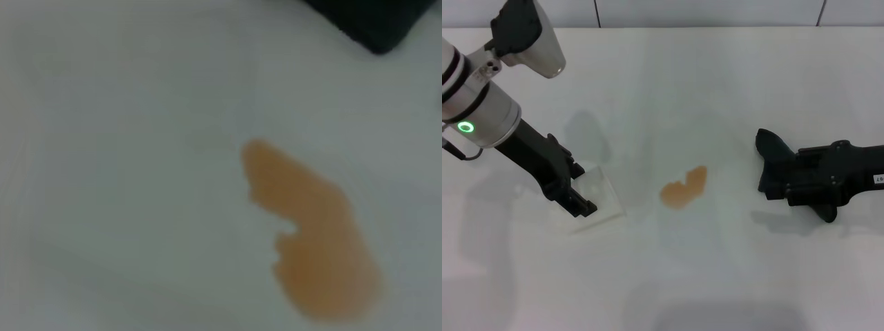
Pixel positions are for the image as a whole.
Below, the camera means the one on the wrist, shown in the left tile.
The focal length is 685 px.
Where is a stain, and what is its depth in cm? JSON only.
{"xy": [315, 242], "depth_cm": 28.5}
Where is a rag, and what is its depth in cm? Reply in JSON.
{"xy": [371, 16], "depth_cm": 32.5}
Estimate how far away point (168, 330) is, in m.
0.26
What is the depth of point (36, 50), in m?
0.30
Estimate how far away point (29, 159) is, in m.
0.28
